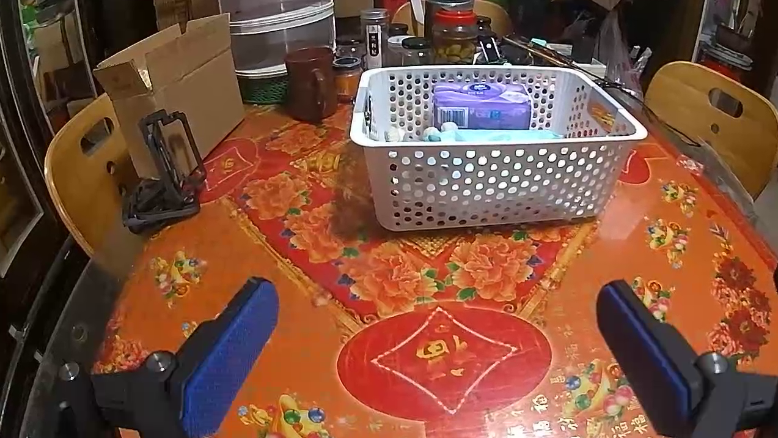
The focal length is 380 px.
(1) Which way could the brown mug slide in the image and risk hitting the purple tissue pack, right or left? Format: JSON
Solution: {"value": "right"}
(2) Suppose someone rolled the purple tissue pack directly at the brown mug. Would it head toward the right or left of the photo? Format: JSON
Solution: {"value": "left"}
(3) Of right or left, which half of the picture lacks the part of the open cardboard box at [175, 77]? Format: JSON
Solution: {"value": "right"}
